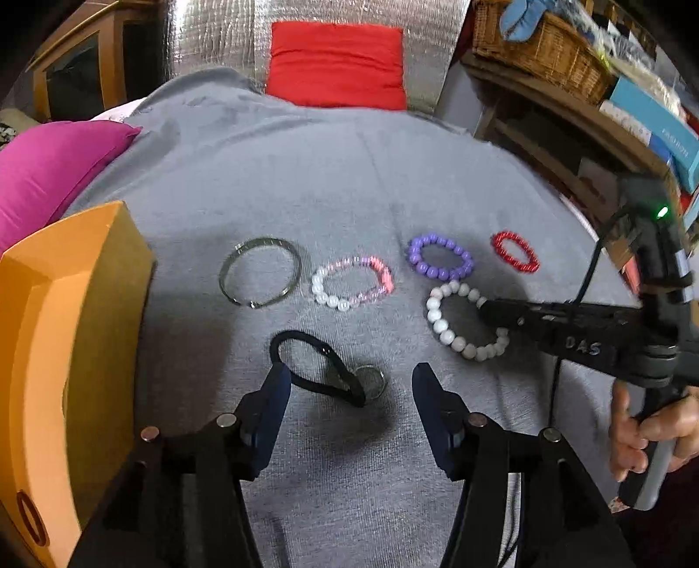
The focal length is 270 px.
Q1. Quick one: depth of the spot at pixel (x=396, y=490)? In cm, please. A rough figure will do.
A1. 12

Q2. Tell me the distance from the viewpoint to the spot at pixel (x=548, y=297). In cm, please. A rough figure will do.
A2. 22

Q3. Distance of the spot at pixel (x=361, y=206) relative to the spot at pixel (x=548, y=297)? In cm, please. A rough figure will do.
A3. 21

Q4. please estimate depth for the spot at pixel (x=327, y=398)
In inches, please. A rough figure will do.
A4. 6

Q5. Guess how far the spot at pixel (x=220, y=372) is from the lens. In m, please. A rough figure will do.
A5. 0.14

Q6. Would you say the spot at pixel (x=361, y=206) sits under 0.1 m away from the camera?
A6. No

